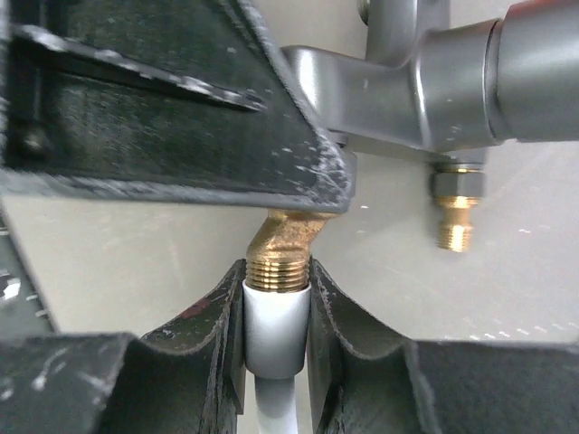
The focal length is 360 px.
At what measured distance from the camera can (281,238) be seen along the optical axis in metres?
0.11

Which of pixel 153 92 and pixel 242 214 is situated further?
pixel 242 214

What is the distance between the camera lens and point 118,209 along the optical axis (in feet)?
0.64

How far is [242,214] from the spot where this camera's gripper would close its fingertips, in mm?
69

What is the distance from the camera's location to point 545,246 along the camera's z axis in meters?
0.26

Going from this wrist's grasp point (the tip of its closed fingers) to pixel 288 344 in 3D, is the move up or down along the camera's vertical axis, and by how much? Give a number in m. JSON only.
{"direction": "down", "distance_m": 0.018}

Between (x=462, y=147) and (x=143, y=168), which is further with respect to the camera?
(x=462, y=147)

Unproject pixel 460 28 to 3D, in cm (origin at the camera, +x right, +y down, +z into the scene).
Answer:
(6.5, -7.3, 13.4)

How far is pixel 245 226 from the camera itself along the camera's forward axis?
0.688ft

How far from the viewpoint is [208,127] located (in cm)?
7.3

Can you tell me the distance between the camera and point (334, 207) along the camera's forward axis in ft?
0.31

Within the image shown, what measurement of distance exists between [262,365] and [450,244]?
15.6 centimetres

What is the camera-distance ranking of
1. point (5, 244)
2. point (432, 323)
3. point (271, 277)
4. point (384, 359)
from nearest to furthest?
point (384, 359) < point (271, 277) < point (5, 244) < point (432, 323)

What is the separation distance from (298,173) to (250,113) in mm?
18

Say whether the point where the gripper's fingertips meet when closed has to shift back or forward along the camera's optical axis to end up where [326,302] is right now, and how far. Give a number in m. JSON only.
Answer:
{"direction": "back", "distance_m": 0.051}

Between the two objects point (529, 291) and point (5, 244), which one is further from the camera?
point (529, 291)

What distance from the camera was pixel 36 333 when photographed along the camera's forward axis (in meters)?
0.19

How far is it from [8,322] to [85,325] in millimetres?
36

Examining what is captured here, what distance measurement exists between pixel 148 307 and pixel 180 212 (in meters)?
0.06

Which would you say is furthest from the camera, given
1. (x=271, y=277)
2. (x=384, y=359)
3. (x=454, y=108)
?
(x=454, y=108)

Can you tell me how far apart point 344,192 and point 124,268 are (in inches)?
5.93

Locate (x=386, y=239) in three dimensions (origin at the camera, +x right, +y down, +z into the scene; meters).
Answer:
(0.063, 0.012, 0.230)

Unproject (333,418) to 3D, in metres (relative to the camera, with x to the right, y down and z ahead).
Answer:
(0.009, 0.041, 0.072)

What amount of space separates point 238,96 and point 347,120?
43 millimetres

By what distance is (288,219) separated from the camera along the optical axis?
10.8 cm

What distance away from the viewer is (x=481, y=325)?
0.813 feet

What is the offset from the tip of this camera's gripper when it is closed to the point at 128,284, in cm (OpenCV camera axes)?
(-8.6, 1.6, 4.7)
